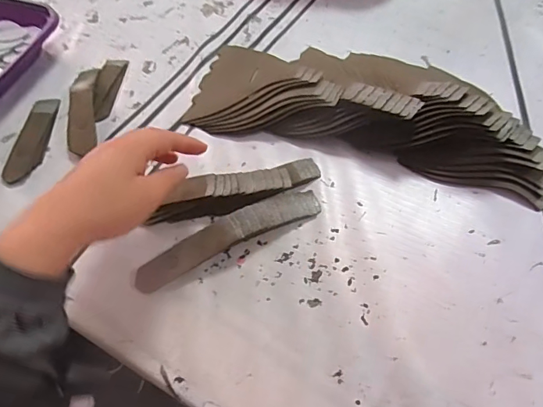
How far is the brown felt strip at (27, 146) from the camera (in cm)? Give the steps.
Edges: (52, 99), (13, 184)
Actual size ≈ 10.6 cm
Size in pixels = √((52 - 13)² + (184 - 99)²) = 94 px
Focal length ≈ 430 px
Distance from the camera = focal length × actual size / size in pixels = 430 × 10.6 / 94 = 48.5 cm
